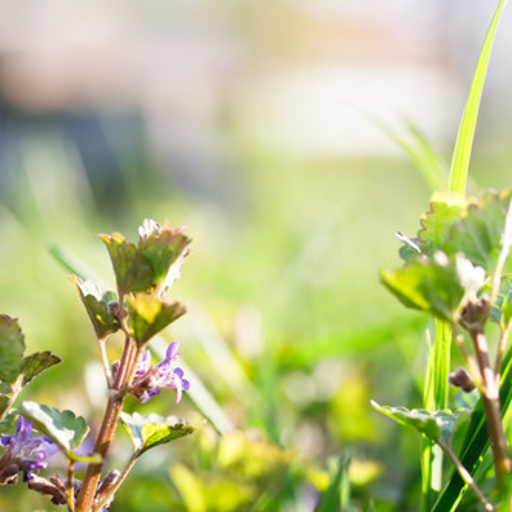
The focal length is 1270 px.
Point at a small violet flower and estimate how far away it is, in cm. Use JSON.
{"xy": [158, 375], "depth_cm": 24.4}
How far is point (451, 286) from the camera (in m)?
0.214
